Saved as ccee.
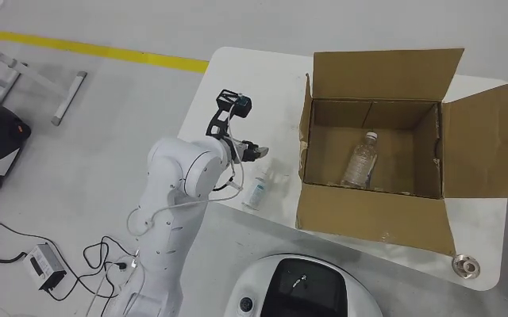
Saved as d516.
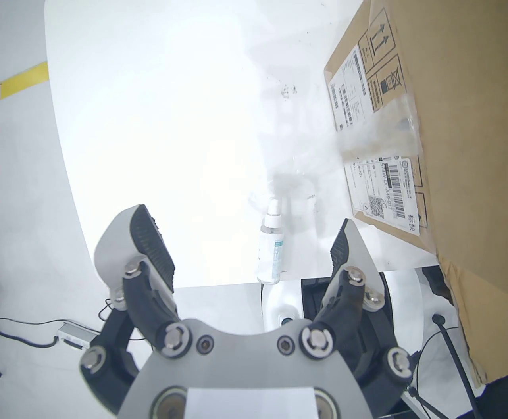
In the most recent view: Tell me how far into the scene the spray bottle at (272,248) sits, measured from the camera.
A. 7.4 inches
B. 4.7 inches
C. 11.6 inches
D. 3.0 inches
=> C
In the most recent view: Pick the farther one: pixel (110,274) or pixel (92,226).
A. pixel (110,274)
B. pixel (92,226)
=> B
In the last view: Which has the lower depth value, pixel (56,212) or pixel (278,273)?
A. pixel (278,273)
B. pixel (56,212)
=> A
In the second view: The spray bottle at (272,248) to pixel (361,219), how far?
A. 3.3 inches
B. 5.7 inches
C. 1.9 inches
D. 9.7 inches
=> B
